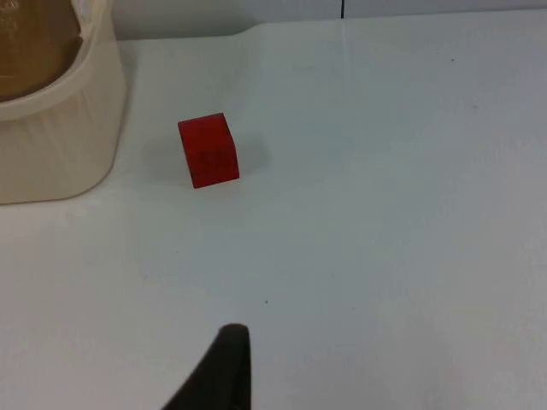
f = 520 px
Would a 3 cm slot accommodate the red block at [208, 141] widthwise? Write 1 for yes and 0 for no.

0

